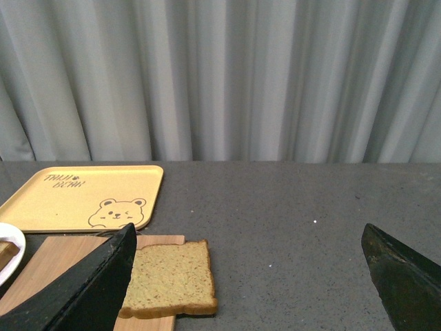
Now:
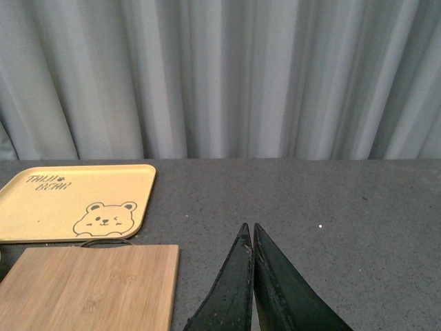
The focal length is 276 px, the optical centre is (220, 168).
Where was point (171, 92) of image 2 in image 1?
[179, 98]
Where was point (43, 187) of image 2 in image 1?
[59, 185]
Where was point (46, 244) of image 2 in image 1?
[64, 234]
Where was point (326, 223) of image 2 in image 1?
[320, 219]
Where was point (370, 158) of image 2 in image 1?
[364, 161]
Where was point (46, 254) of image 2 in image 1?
[65, 242]
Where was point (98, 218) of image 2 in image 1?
[110, 213]
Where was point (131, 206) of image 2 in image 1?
[140, 202]
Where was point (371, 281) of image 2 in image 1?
[360, 268]
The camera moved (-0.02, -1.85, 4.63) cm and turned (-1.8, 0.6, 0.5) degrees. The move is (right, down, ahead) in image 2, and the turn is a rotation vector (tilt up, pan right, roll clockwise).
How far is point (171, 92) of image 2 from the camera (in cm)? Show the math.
Match in image 1: (179, 98)
Lens distortion: small
With the camera's turn undone = (179, 98) rotated by (1.8, -0.6, -0.5) degrees = (175, 89)
Disparity in x = 175 - 171 = 4 px, too small to triangulate
Depth ≈ 61.4 cm
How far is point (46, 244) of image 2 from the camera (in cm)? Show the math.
Match in image 1: (64, 234)
Lens distortion: small
With the camera's turn undone = (64, 234) rotated by (1.8, -0.6, -0.5) degrees = (62, 227)
Disparity in y = 227 - 244 = -17 px
Pixels from centre = 227 - 168 = 59 px
Depth = (focal length · move down - pixels from centre · move ahead) / disparity = (276 · (-1.85) - 59 · 4.63) / (-17) = (-510.6 - 273.17) / (-17) = -783.77 / (-17) = 46.1 cm
